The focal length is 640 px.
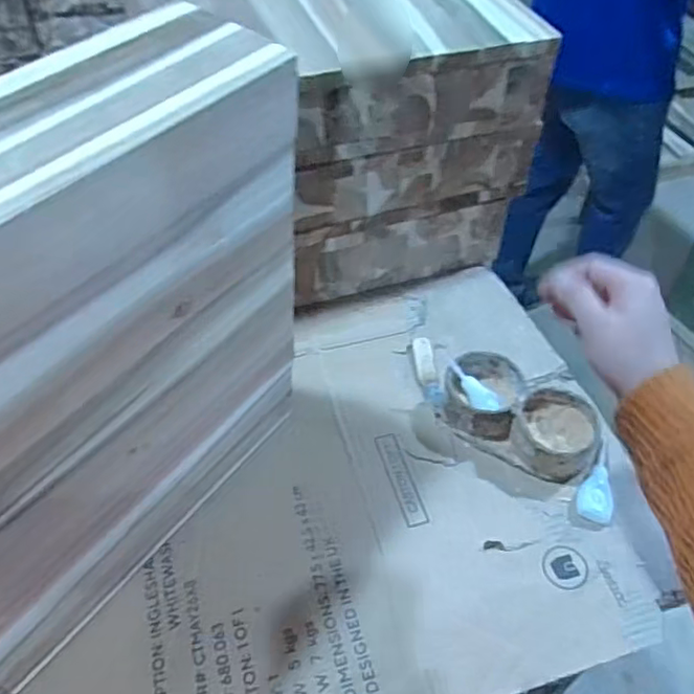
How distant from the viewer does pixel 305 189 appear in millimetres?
695

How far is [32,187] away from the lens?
30.4cm

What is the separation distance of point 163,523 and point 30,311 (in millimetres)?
316

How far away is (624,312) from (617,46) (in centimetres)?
104.4

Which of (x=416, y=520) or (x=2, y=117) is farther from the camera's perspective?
(x=416, y=520)

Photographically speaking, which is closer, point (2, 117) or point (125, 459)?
point (2, 117)

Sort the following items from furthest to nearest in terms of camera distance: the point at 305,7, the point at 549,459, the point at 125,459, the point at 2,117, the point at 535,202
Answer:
the point at 535,202, the point at 305,7, the point at 549,459, the point at 125,459, the point at 2,117

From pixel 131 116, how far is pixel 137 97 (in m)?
0.017

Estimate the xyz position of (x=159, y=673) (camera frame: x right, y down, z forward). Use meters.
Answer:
(-0.157, 0.274, 0.532)

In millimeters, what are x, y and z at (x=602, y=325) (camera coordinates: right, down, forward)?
(169, -14, 421)

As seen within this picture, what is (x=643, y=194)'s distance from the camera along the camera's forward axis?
1416 mm

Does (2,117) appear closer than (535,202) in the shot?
Yes

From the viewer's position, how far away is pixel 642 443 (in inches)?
15.58

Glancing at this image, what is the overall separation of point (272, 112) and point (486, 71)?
0.341 m

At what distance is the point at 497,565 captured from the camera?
580 millimetres

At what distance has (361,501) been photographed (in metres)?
0.631

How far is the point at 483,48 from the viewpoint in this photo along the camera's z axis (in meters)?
0.637

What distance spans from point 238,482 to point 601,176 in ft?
3.688

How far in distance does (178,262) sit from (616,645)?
0.475m

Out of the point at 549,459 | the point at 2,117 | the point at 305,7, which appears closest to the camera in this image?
the point at 2,117

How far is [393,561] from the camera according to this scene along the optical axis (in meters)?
0.584

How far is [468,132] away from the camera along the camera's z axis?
70.4cm

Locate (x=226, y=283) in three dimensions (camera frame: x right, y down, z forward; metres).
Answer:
(-0.086, -0.046, 0.460)
